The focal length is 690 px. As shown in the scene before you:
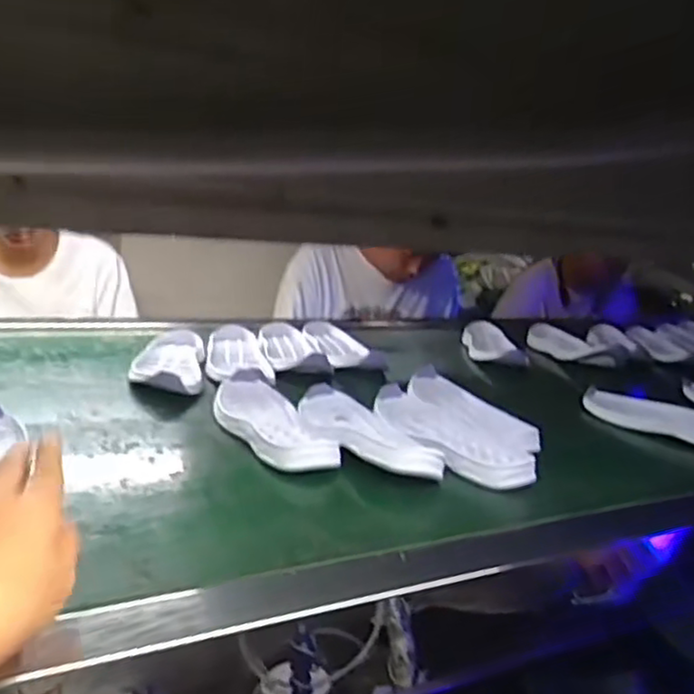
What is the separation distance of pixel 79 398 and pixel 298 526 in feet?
1.054

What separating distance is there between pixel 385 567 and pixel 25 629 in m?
0.227

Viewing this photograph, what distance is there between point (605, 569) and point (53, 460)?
86.2 centimetres

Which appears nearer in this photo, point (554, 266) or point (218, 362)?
point (218, 362)

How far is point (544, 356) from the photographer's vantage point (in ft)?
3.680

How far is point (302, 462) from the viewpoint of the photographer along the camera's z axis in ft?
1.990

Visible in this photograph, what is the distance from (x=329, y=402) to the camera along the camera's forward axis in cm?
75.0

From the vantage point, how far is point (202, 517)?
51.6 cm

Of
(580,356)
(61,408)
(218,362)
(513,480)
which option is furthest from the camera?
(580,356)

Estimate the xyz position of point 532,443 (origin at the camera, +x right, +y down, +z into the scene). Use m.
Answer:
(0.192, 0.100, 0.719)

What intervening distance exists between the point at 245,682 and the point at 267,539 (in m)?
0.497

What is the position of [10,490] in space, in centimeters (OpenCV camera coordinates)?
(-18.3, 7.8, 37.7)

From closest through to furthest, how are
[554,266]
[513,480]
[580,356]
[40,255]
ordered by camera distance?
1. [513,480]
2. [580,356]
3. [40,255]
4. [554,266]

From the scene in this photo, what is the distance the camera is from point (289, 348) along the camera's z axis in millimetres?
971

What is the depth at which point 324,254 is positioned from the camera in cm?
179.0

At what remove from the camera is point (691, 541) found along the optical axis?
0.931m

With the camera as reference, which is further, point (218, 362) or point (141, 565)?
point (218, 362)

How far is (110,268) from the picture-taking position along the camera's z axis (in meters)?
1.525

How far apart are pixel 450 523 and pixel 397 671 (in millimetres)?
366

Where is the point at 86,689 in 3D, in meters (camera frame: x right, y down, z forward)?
(-0.282, 0.371, 0.751)

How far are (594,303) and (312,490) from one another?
1.560 meters

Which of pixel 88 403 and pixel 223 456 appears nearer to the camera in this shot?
pixel 223 456

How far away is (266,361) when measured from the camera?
35.00 inches
